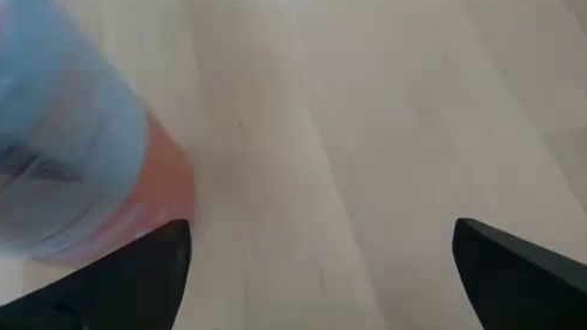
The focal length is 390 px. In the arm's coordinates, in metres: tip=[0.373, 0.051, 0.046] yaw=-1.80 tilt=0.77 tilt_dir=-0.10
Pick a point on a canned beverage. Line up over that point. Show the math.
Canned beverage: pixel (49, 170)
Where the gripper would land: (329, 263)
Offset right in the image ≈ -0.065 m
Offset up in the image ≈ 0.010 m
Image right, in the arm's axes = (cos(yaw), sin(yaw)) = (cos(-1.80), sin(-1.80)) = (-0.227, -0.974)
Image up, in the arm's axes = (-sin(yaw), cos(yaw)) = (0.974, -0.227)
Move = offset right * image right + offset up * image up = -0.065 * (-0.227, -0.974) + 0.010 * (0.974, -0.227) = (0.024, 0.061) m
New position = tip + move = (0.373, 0.051) + (0.024, 0.061) = (0.397, 0.112) m
Length of the move = sqrt(0.024^2 + 0.061^2) = 0.066 m
Already lined up (within 0.02 m)? 0.066 >= 0.02, so no
